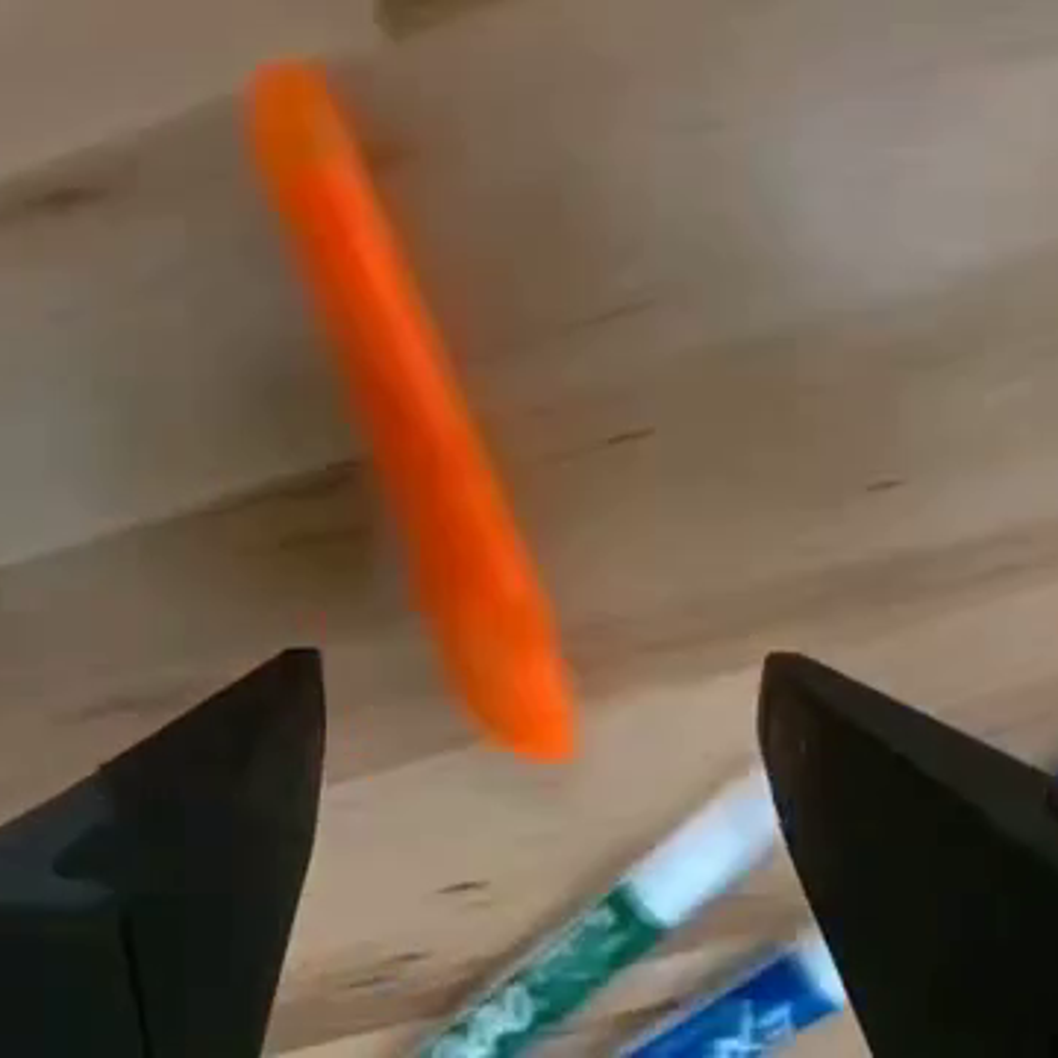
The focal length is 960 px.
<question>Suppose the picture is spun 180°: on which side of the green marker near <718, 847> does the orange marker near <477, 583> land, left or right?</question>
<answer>right</answer>
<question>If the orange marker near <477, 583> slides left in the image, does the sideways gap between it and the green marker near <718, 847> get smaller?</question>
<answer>no</answer>
